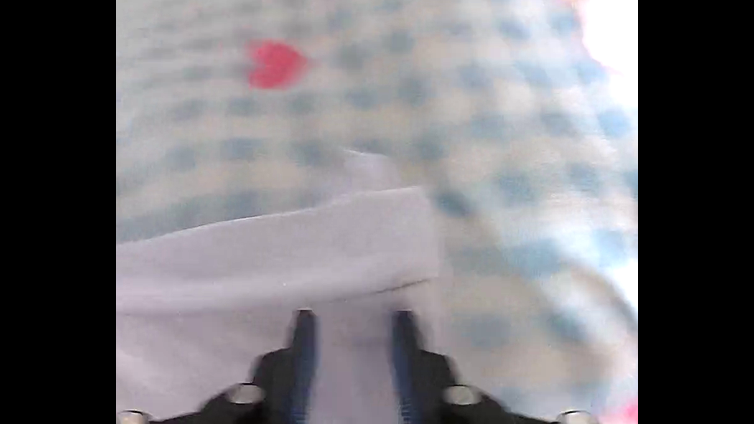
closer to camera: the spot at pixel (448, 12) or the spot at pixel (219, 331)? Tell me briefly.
It's the spot at pixel (219, 331).
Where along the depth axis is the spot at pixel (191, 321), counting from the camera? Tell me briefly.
It's 0.174 meters away.
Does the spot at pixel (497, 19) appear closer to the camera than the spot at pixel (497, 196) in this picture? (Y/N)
N.
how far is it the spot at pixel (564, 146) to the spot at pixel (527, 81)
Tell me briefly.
My estimate is 0.044 meters.
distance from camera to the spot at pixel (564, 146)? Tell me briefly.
About 0.150 meters from the camera.
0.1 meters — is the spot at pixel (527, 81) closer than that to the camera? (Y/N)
N.
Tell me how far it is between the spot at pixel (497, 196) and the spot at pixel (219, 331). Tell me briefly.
Roughly 0.142 meters in a straight line.
